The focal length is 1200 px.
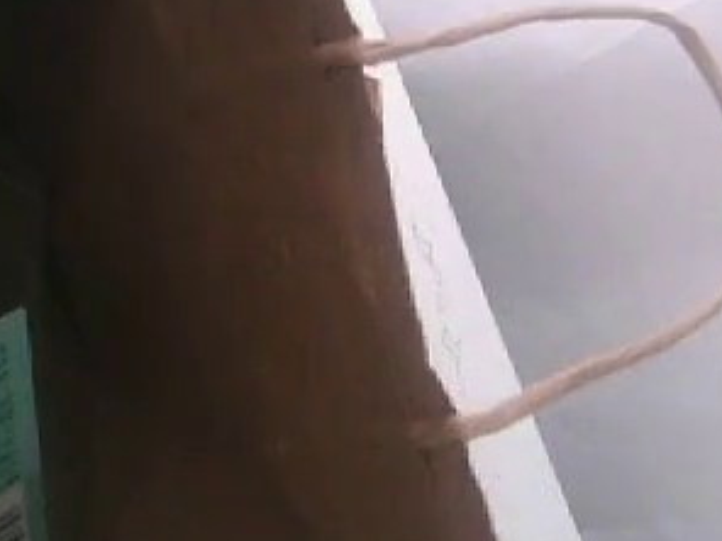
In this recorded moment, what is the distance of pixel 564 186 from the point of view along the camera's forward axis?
2.036ft

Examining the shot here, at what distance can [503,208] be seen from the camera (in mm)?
653

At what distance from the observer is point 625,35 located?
1.867ft

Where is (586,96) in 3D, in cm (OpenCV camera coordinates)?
(11.2, -8.7, 59.5)

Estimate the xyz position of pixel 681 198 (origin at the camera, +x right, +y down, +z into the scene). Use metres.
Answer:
(0.152, -0.034, 0.575)

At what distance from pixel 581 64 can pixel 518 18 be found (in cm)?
4.0

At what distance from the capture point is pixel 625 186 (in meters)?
0.595

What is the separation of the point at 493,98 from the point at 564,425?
0.597 feet

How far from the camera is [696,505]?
621 mm

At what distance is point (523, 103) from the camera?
2.043 feet

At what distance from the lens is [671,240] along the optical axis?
586 millimetres

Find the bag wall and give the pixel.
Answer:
[254, 410]

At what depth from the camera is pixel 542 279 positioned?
0.648m
